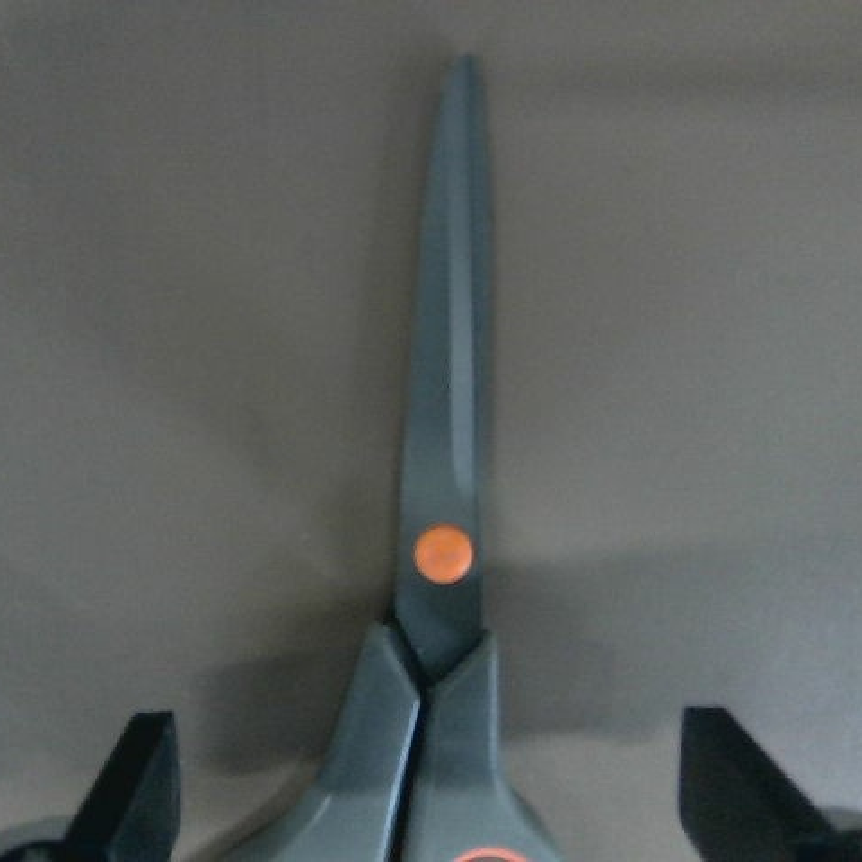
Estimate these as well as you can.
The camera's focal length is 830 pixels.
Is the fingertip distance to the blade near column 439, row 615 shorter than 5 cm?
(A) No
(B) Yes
(B)
